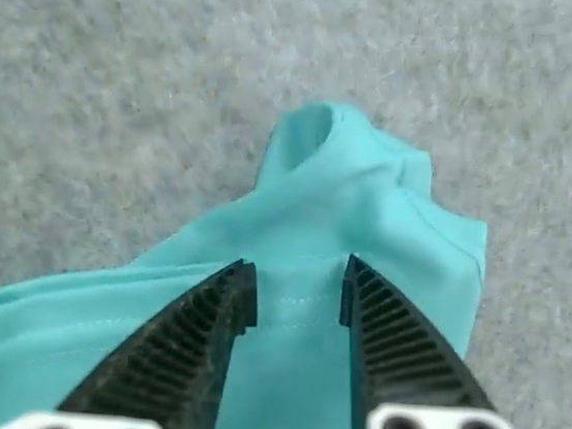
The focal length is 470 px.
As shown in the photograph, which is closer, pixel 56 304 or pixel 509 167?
pixel 56 304

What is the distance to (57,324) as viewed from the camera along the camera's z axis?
0.119 m

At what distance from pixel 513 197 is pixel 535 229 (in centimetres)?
1.5

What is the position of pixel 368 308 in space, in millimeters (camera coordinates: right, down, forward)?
(19, 22, 110)

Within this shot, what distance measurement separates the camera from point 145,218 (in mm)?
129

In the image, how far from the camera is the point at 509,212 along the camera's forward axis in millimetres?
164

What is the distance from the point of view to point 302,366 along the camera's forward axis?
13.6cm

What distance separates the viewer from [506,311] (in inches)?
6.55

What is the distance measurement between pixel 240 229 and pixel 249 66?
47 millimetres

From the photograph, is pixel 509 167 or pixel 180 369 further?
pixel 509 167

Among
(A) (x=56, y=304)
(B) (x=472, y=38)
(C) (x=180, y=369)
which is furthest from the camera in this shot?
(B) (x=472, y=38)

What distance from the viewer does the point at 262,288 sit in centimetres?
13.2

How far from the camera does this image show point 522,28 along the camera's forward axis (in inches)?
6.33

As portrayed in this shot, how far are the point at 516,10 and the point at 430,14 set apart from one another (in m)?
0.034

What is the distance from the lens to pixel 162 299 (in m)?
0.125

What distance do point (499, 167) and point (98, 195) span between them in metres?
0.129

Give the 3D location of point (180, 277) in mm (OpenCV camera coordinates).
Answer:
(-28, 17, 127)

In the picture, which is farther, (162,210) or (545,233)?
(545,233)

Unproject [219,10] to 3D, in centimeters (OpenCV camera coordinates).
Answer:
(-1.9, -5.7, 13.2)

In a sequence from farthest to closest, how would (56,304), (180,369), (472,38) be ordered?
(472,38), (56,304), (180,369)

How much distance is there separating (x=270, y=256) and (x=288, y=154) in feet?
0.096

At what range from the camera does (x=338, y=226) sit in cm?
13.0

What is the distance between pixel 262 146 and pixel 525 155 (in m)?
0.094
